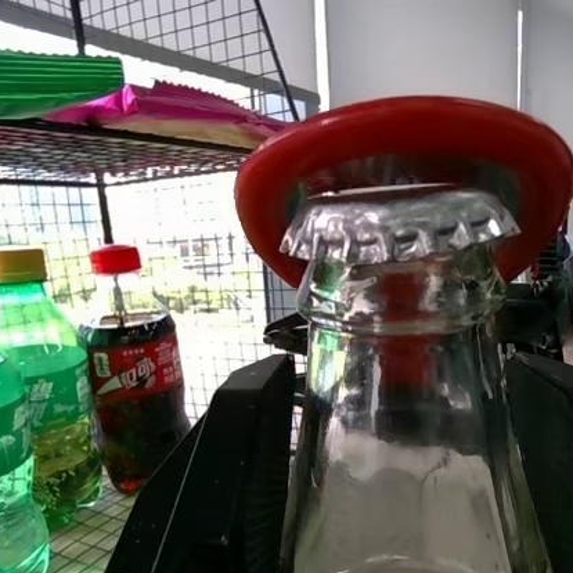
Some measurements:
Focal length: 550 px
| the metal crown cap z distance from camera | 73 millimetres |
| object length the metal crown cap | 33 millimetres |
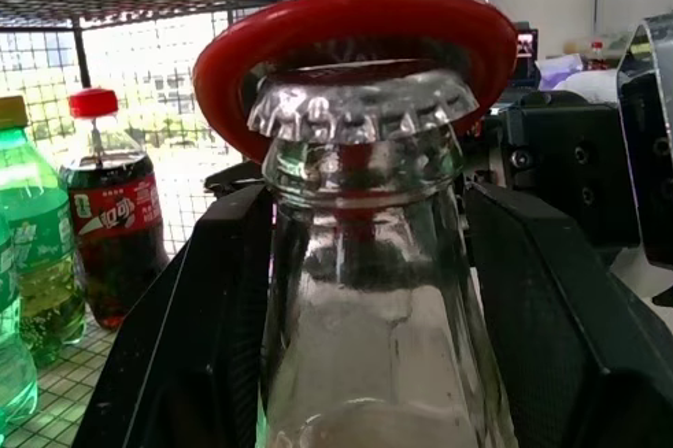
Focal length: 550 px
| the metal crown cap z distance from camera | 74 millimetres |
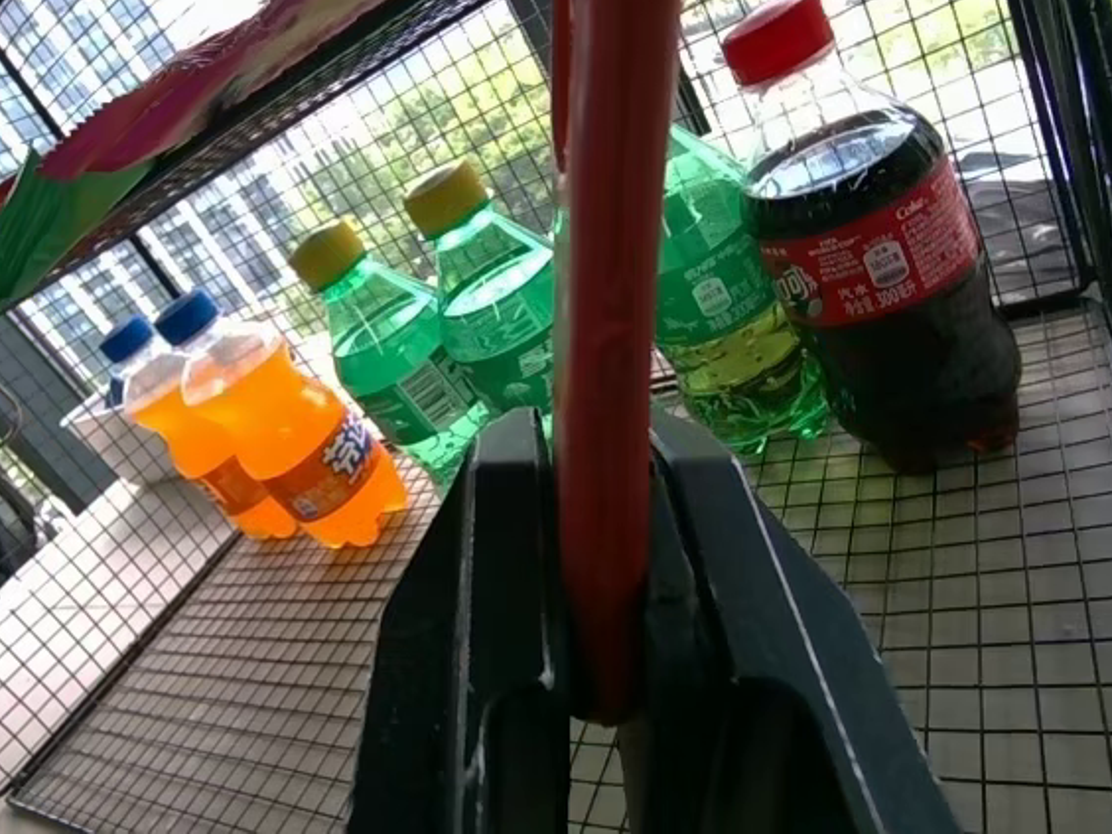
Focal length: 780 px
| the bottle at (858, 213) z distance from camera | 223 millimetres |
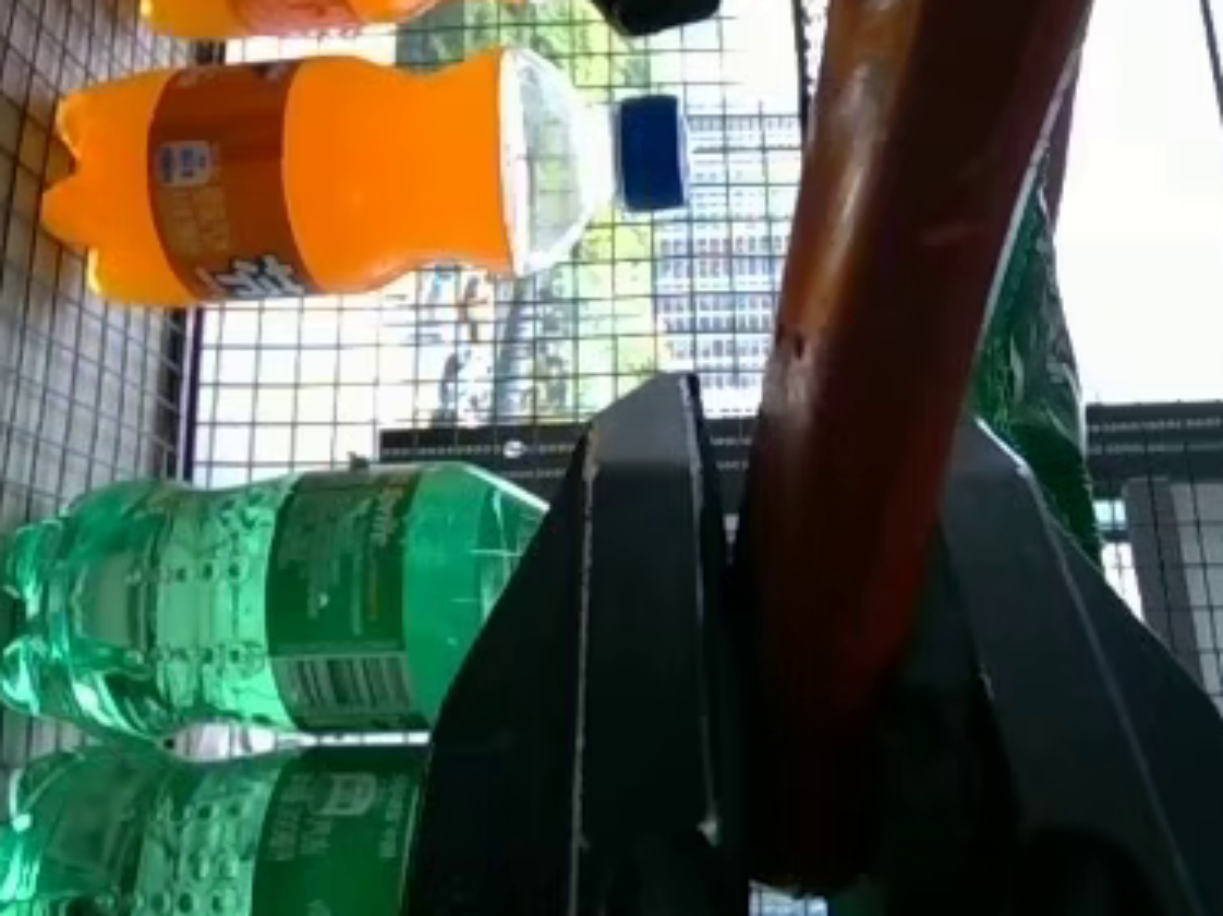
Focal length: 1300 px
| the bottle at (312, 175) z distance from camera | 313 millimetres |
